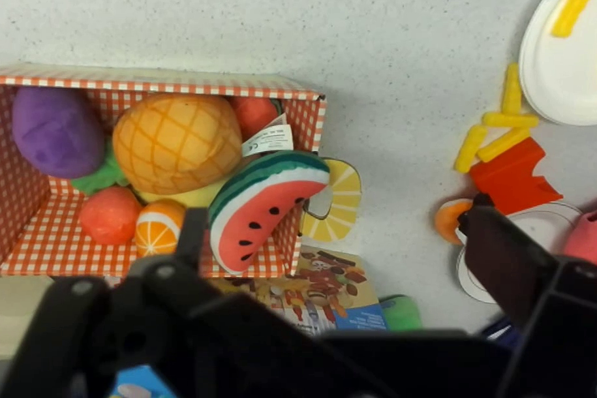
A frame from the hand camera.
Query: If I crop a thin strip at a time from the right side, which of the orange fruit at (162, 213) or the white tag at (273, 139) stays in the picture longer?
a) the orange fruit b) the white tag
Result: a) the orange fruit
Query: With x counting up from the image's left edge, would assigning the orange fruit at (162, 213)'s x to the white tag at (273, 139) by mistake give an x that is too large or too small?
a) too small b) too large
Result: a) too small
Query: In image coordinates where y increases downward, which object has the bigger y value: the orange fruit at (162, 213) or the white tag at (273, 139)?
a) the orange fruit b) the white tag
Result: a) the orange fruit
